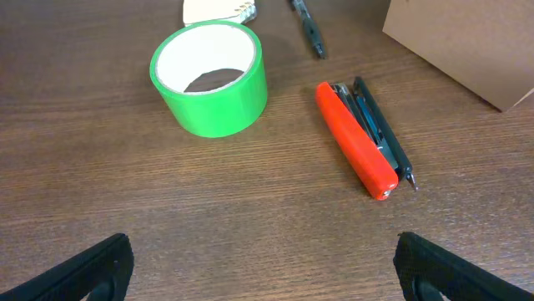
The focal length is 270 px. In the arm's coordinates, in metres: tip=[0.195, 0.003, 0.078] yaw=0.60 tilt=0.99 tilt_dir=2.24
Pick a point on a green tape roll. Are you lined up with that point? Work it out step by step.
Green tape roll: at (214, 45)
Where the gripper would land if lowered vertically: (280, 275)
Error right in the image ≈ -0.055 m
Error up in the image ≈ 0.188 m
Image right, in the arm's axes = (cos(yaw), sin(yaw)) = (cos(0.60), sin(0.60)) = (0.825, 0.565)
Image up, in the arm's axes = (-sin(yaw), cos(yaw)) = (-0.565, 0.825)
Move = error right * image right + error up * image up = -0.055 * (0.825, 0.565) + 0.188 * (-0.565, 0.825) = (-0.152, 0.124) m
Goal = tip + move = (0.195, 0.003) + (-0.152, 0.124) = (0.043, 0.127) m
Length of the move = sqrt((-0.152)^2 + 0.124^2) = 0.196 m
Lined up (within 0.02 m)? 0.196 >= 0.02, so no
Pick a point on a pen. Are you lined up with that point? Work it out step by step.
Pen: at (310, 28)
Where the gripper would land if lowered vertically: (280, 275)
Error right in the image ≈ 0.037 m
Error up in the image ≈ 0.234 m
Image right, in the arm's axes = (cos(yaw), sin(yaw)) = (cos(0.60), sin(0.60)) = (0.825, 0.565)
Image up, in the arm's axes = (-sin(yaw), cos(yaw)) = (-0.565, 0.825)
Move = error right * image right + error up * image up = 0.037 * (0.825, 0.565) + 0.234 * (-0.565, 0.825) = (-0.102, 0.214) m
Goal = tip + move = (0.195, 0.003) + (-0.102, 0.214) = (0.093, 0.217) m
Length of the move = sqrt((-0.102)^2 + 0.214^2) = 0.237 m
Lined up (within 0.02 m)? 0.237 >= 0.02, so no
